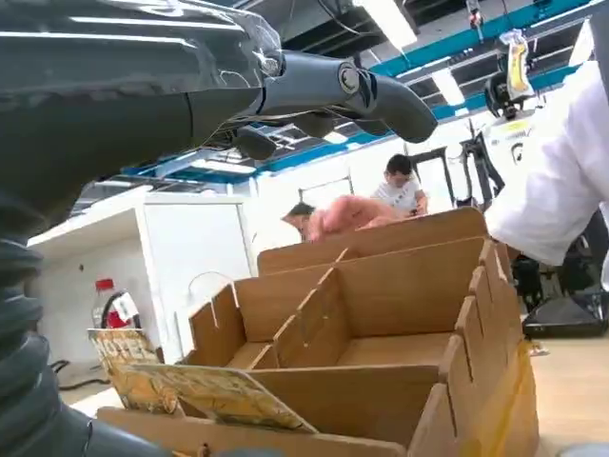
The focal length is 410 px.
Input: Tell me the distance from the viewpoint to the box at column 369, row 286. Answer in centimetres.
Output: 26.6 cm
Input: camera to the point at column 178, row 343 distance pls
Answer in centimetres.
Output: 53.2 cm
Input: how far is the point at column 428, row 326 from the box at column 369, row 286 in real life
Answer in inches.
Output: 1.7 in
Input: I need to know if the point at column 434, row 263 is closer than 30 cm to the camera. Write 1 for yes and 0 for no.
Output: 1
